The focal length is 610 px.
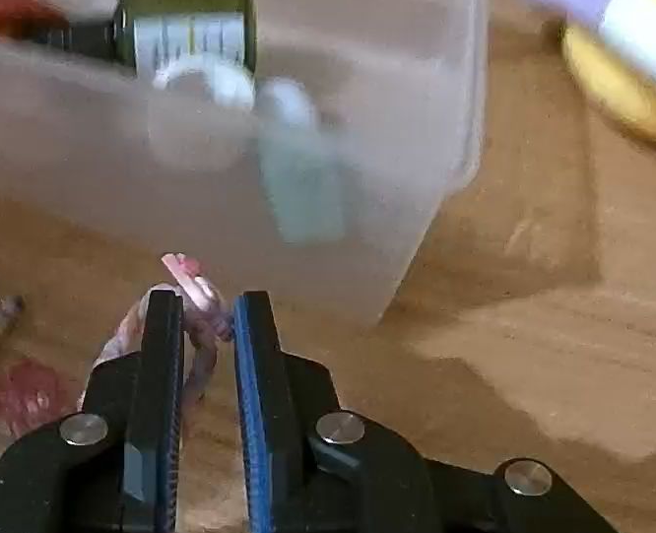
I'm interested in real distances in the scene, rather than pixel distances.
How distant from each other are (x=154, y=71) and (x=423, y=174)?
13.0cm

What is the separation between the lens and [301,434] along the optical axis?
0.268 ft

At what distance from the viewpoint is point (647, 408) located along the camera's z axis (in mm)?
185

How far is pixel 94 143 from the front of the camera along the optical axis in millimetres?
155

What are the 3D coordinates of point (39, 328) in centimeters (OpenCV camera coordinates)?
(-8.7, 2.1, 17.2)

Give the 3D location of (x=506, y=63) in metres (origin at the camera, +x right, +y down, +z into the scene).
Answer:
(0.095, -0.099, 0.291)

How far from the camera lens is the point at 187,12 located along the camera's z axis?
0.209 m

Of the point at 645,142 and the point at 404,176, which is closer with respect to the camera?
the point at 404,176

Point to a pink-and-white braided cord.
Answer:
(197, 297)

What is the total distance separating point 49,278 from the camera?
183 mm

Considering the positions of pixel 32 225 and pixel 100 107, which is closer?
pixel 100 107

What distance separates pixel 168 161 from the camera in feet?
0.499

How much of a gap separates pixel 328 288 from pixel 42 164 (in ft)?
0.314

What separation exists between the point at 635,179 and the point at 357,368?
0.162m

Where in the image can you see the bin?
[448, 117]

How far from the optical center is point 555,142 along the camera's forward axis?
0.258 m

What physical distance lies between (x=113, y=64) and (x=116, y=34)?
0.039 feet

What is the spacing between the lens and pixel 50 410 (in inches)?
6.18

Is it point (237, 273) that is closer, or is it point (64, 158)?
point (64, 158)
